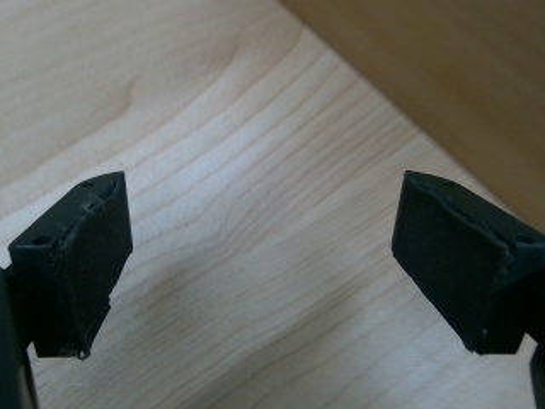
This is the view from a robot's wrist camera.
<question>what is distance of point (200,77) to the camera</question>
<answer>15 cm</answer>
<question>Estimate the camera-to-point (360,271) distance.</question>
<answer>12 cm</answer>
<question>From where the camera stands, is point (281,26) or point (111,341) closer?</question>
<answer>point (111,341)</answer>
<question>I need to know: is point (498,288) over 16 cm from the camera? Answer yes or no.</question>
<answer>no</answer>
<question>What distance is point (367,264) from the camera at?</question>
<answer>12 cm</answer>
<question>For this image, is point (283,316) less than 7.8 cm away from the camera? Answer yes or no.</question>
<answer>no</answer>
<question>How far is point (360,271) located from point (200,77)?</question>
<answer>10 cm</answer>
